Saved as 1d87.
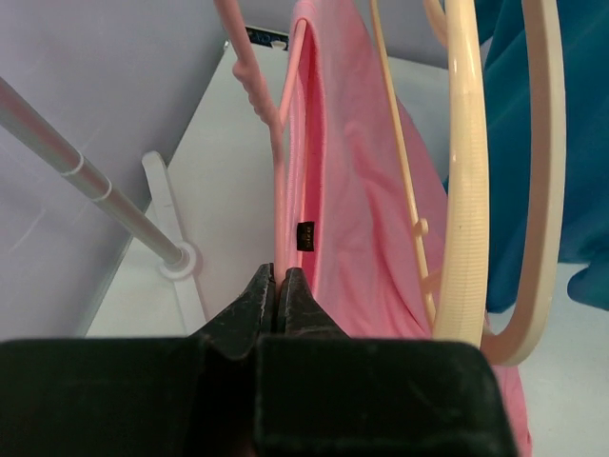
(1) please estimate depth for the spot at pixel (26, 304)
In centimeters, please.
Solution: 45.0 cm
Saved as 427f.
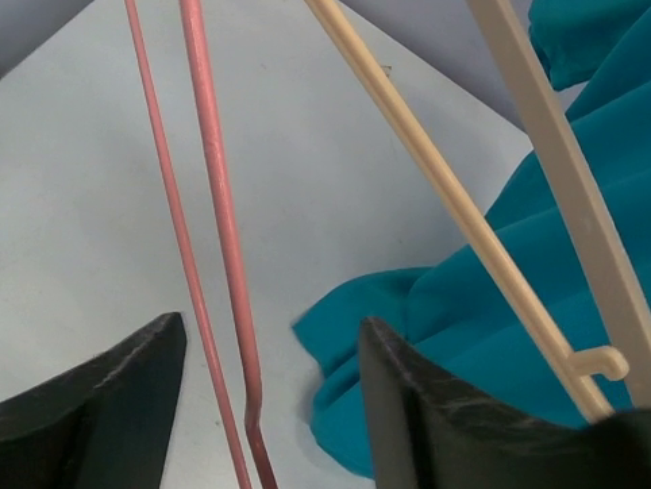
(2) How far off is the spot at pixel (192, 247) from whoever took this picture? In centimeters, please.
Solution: 46.2 cm
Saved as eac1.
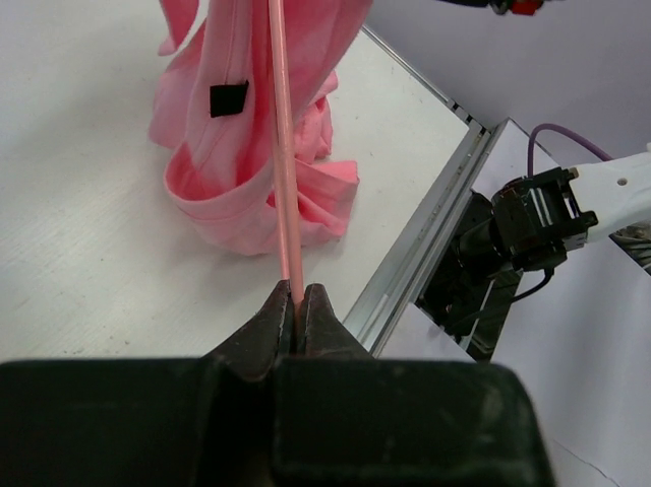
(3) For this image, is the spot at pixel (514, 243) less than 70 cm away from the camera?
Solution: Yes
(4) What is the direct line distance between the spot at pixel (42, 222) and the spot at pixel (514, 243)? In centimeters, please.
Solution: 41.7 cm
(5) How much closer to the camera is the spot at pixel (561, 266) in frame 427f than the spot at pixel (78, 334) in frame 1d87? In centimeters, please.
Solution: 21.7 cm
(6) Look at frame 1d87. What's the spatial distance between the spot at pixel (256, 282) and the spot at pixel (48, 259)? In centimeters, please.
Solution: 45.3 cm
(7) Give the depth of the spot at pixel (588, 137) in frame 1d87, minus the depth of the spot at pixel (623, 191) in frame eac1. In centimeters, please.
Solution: -4.9 cm
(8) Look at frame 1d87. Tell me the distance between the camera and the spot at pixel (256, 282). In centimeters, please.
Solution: 12.3 cm
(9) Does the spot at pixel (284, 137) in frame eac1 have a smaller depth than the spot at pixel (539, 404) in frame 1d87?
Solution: Yes
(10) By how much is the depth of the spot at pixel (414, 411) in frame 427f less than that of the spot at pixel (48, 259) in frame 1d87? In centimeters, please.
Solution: 37.8 cm
